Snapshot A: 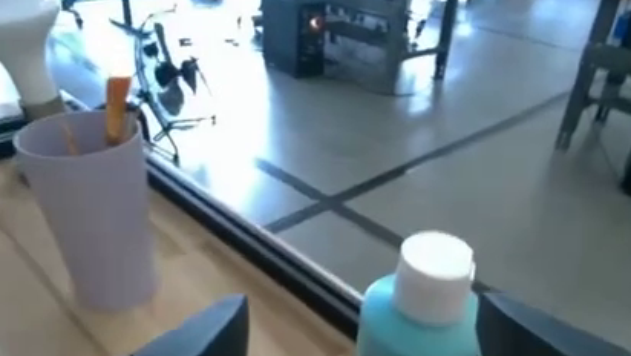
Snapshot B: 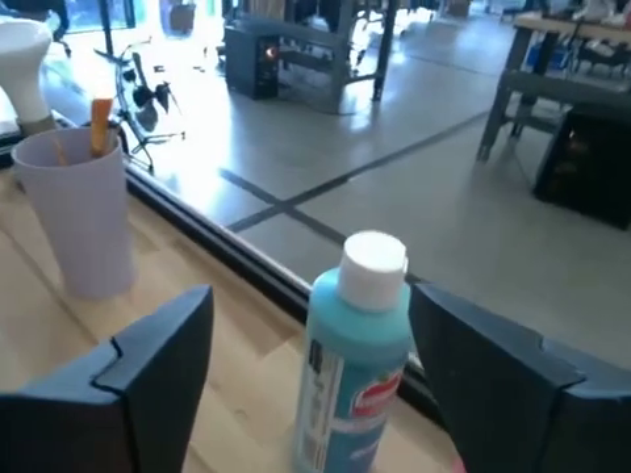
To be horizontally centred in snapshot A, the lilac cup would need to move right.
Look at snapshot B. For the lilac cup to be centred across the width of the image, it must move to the right.
